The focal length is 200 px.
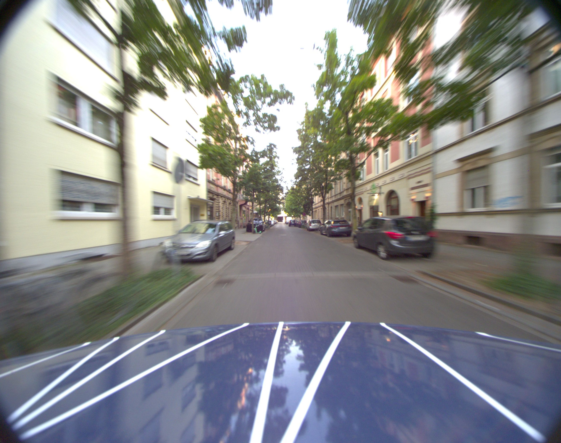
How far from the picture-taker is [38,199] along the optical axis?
541cm

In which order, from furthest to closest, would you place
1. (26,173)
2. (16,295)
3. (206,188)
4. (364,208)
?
1. (364,208)
2. (206,188)
3. (26,173)
4. (16,295)

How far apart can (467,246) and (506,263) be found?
2.88 meters

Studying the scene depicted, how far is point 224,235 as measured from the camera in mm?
7794

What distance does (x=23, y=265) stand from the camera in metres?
5.09

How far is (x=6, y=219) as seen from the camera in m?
4.78

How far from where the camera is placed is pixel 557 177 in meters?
6.44

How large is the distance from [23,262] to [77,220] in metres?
1.83

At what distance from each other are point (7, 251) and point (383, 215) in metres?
18.8

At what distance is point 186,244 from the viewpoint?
21.5 feet

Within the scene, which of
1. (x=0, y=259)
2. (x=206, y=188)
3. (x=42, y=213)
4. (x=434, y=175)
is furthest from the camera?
(x=206, y=188)

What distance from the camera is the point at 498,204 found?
7.53 metres

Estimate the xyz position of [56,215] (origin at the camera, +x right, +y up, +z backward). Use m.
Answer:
(-6.88, 0.24, -6.02)

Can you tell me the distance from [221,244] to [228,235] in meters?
0.92

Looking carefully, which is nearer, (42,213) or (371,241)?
(42,213)

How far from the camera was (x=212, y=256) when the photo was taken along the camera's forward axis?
22.3 ft

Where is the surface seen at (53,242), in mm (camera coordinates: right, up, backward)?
(-6656, -540, -5741)

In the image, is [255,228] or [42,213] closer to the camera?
[42,213]

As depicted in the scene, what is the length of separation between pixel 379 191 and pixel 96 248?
18.1 meters

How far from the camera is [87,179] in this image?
6.79 meters

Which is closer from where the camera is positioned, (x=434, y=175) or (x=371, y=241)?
(x=371, y=241)

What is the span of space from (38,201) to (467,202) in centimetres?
1554

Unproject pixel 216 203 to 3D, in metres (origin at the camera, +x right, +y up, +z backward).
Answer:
(-6.63, 2.05, -20.19)
